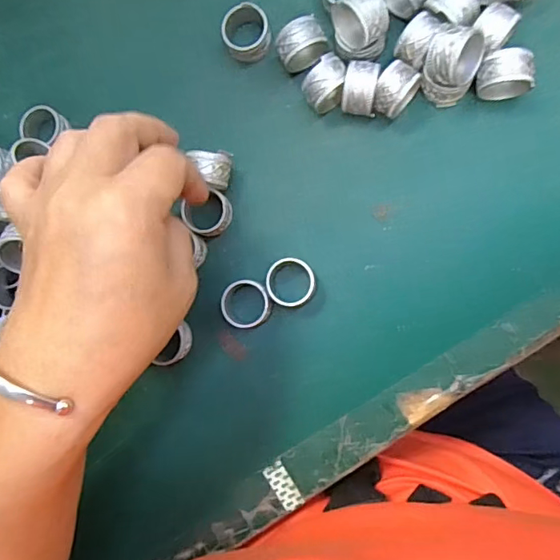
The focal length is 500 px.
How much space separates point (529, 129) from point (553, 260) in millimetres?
74

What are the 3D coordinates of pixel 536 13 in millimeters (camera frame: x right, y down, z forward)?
(144, -150, 284)

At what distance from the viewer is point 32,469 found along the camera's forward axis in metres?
0.18

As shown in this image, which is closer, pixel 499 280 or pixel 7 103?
pixel 499 280

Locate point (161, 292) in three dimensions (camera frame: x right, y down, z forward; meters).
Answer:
(-0.047, 0.005, 0.194)

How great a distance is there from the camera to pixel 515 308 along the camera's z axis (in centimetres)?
28.1

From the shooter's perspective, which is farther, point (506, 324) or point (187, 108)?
point (187, 108)

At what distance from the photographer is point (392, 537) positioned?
0.742 ft

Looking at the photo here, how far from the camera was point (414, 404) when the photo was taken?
286 millimetres

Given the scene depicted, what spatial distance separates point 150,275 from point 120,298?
14 millimetres

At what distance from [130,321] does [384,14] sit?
202 millimetres

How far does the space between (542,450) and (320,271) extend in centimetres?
22.8

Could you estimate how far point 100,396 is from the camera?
0.605 feet

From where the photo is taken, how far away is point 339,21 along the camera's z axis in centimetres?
27.5

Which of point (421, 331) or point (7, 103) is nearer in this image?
point (421, 331)

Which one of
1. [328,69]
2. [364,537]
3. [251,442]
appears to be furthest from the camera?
[251,442]

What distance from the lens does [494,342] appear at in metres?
0.28

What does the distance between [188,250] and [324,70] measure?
0.13 m

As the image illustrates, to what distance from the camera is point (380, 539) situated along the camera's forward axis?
0.23 meters

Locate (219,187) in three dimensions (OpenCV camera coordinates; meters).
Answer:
(-0.035, -0.054, 0.285)

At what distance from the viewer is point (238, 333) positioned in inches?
11.75

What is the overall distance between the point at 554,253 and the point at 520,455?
0.17m

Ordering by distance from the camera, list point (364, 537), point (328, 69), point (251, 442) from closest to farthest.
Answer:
point (364, 537), point (328, 69), point (251, 442)
